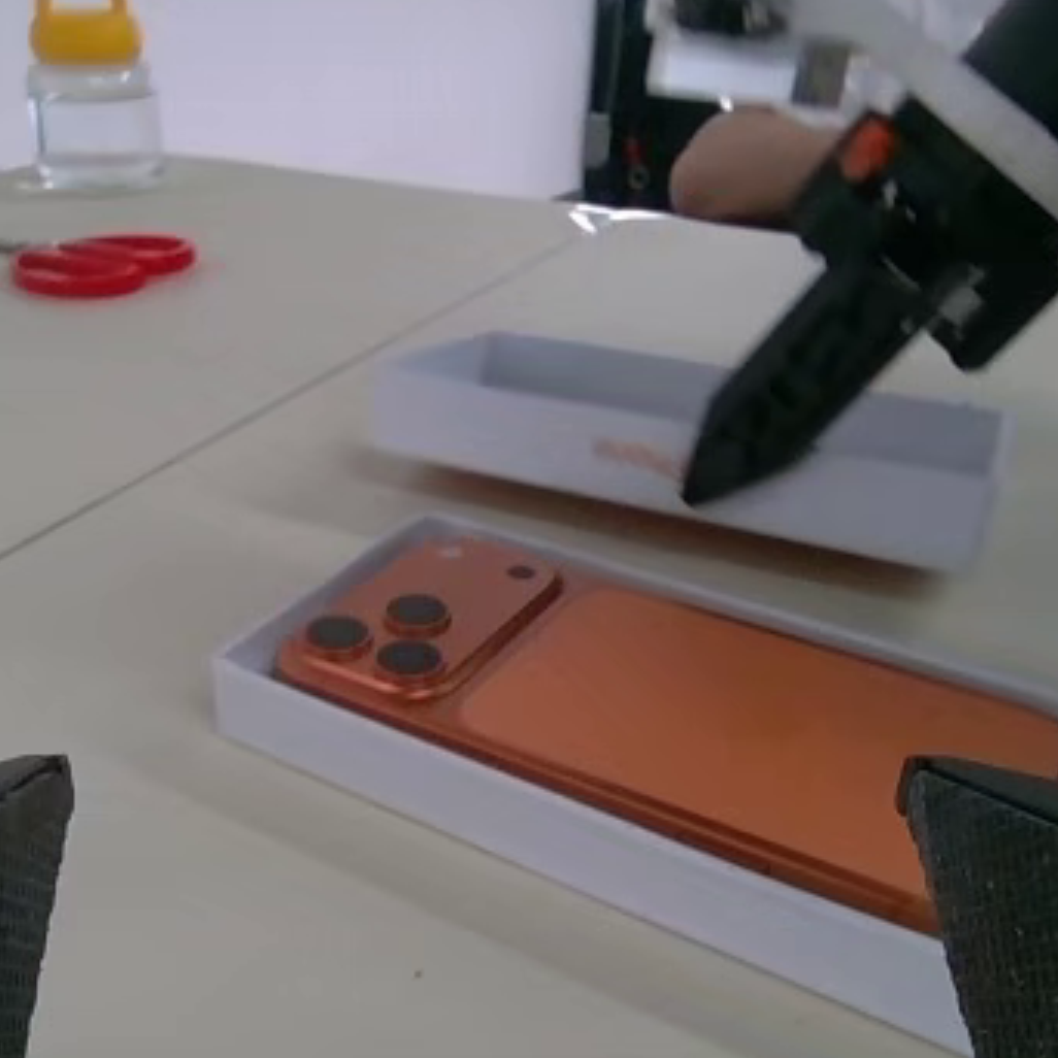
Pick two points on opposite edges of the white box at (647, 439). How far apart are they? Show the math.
Actual size ~ 17.4 cm
Endpoints: (376, 396), (996, 495)
Apparent size = sqrt((996 - 376)**2 + (495 - 396)**2) = 628 px
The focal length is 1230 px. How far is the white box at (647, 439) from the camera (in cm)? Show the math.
Depth = focal length * actual size / apparent size = 1230 * 17.4 / 628 = 34.1 cm
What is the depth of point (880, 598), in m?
0.323
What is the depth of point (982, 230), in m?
0.265
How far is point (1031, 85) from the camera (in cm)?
25.0
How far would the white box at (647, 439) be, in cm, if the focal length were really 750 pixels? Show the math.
Depth = focal length * actual size / apparent size = 750 * 17.4 / 628 = 20.8 cm
